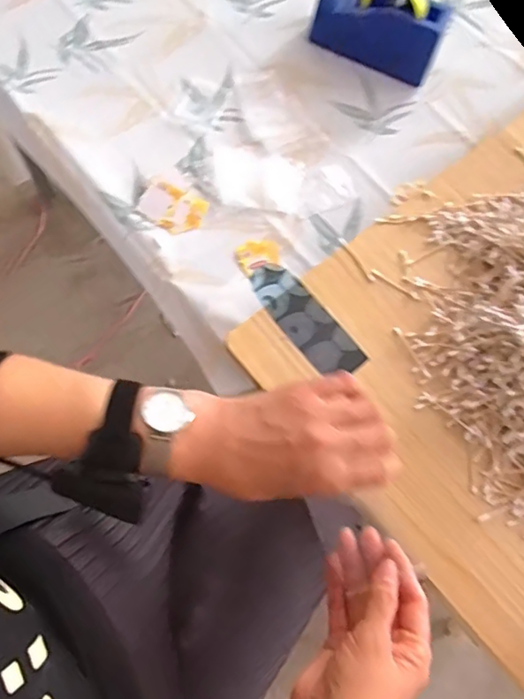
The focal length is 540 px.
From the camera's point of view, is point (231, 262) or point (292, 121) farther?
point (292, 121)

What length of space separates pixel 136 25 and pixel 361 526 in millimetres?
855

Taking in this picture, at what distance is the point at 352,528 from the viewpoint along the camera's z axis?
44.2cm

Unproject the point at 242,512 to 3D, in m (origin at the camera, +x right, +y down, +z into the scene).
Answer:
(-0.021, 0.173, 0.568)

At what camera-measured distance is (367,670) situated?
1.169 feet

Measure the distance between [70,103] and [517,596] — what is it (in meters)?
0.89

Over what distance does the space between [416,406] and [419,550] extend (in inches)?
6.32

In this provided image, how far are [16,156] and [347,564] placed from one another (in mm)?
1238

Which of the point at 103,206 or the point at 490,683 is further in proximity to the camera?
the point at 490,683

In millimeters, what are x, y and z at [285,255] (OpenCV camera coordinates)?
(33, -131, 754)

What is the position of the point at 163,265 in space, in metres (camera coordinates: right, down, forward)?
(-0.136, -0.116, 0.738)

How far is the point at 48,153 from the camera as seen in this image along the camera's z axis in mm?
795

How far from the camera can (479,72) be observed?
36.44 inches

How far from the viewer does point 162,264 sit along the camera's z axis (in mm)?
740

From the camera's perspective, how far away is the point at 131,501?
1.279 ft

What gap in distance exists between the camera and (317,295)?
69.2cm

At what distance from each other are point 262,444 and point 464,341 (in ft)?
1.26

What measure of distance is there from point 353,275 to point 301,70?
0.41 meters

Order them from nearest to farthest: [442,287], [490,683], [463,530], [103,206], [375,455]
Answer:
1. [375,455]
2. [463,530]
3. [442,287]
4. [103,206]
5. [490,683]

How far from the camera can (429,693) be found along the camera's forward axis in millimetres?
1034

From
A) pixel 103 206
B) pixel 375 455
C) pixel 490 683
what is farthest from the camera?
pixel 490 683

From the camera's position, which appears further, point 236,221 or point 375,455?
point 236,221

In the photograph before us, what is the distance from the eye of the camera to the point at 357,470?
1.190 ft
